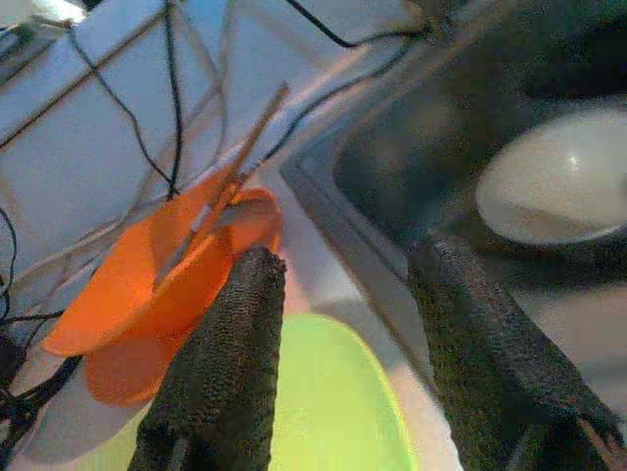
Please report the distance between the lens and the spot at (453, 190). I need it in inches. 19.0
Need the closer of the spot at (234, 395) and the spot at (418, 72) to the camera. spot at (234, 395)
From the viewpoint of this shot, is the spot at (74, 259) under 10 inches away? no
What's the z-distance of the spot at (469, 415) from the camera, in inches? 2.7
